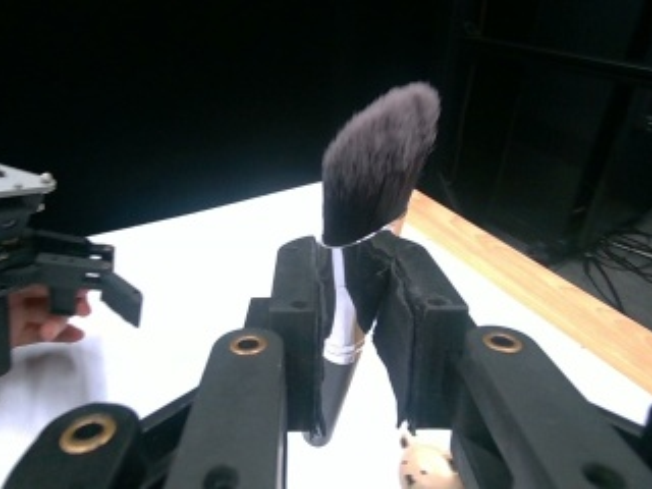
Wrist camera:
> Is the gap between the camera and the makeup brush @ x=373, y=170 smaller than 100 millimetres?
Yes
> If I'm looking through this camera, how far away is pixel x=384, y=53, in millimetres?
1259 millimetres
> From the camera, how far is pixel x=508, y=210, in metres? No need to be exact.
1.58 metres
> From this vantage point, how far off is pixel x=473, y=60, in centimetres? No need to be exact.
138 centimetres
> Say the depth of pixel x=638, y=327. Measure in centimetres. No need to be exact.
44 centimetres
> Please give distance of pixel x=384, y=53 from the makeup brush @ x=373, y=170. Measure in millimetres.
1306 millimetres
